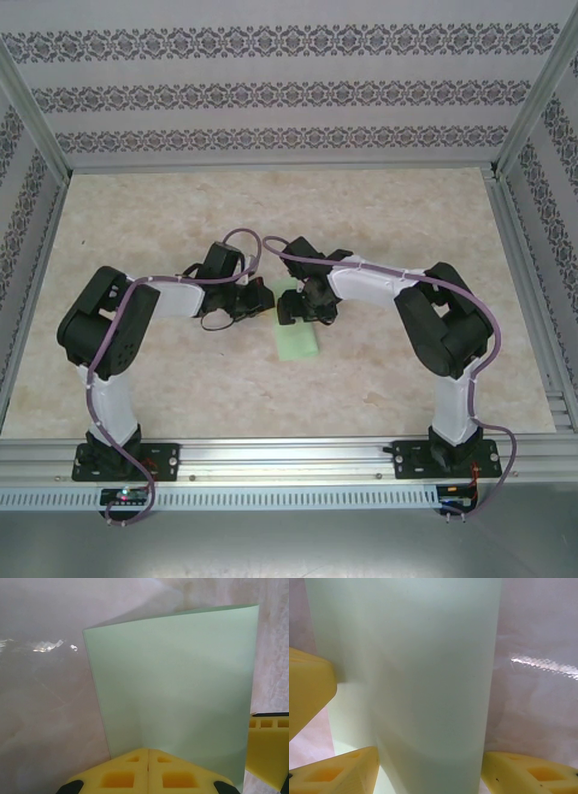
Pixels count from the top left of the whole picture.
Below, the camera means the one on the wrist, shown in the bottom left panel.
**When you look at this photo, can you tell me which of the two, the point at x=257, y=588 or the point at x=18, y=689, is positioned farther away from the camera that took it?**
The point at x=257, y=588.

**Distance of the point at x=231, y=623 from camera < 8 inches? (Y/N)**
Y.

**How far back from the lens is the point at x=201, y=640, in inches?**
3.2 inches.

